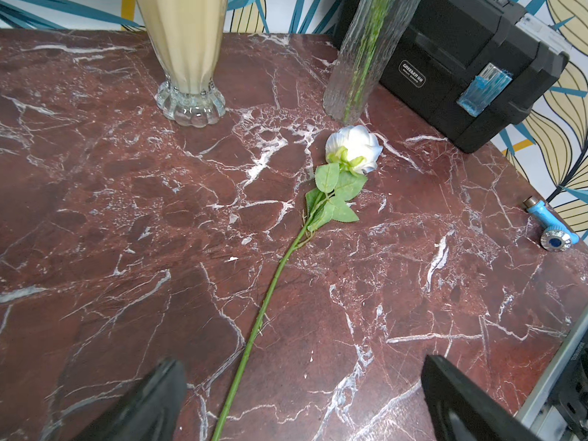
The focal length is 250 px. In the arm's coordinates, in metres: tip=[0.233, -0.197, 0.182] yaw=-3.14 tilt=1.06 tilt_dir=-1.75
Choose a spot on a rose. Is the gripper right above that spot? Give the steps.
Rose: at (354, 148)
Going straight down, the gripper lands at: (246, 381)
Offset right in the picture ≈ 0.109 m
Offset up in the picture ≈ 0.260 m
Picture right, in the arm's axes = (cos(yaw), sin(yaw)) = (cos(-3.14), sin(-3.14)) = (-1.000, -0.002)
Picture up, in the arm's axes = (-sin(yaw), cos(yaw)) = (0.002, -1.000)
Move = offset right × picture right + offset up × picture up = 0.109 × (-1.000, -0.002) + 0.260 × (0.002, -1.000) = (-0.108, -0.260) m
Goal = tip + move = (0.233, -0.197) + (-0.108, -0.260) = (0.125, -0.457) m
Distance to move = √((-0.108)² + (-0.260)²) = 0.282 m
Lined up (within 0.02 m)? 0.282 ≥ 0.02, so no
